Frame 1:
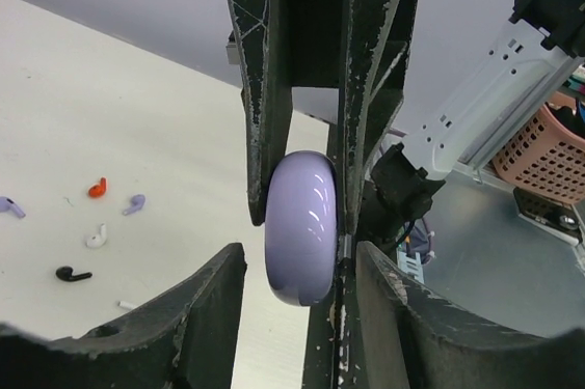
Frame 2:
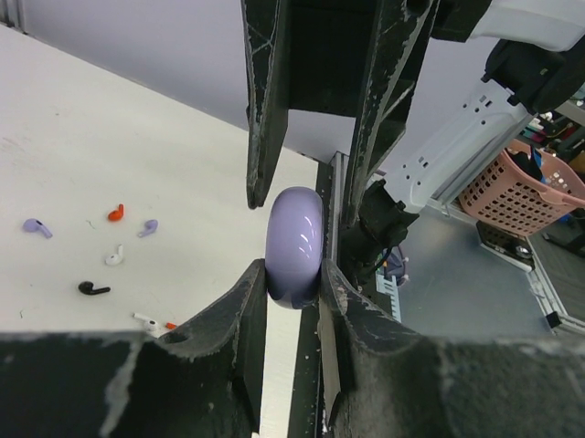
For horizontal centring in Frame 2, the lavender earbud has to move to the right.
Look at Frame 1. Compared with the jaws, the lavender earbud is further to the left in the image.
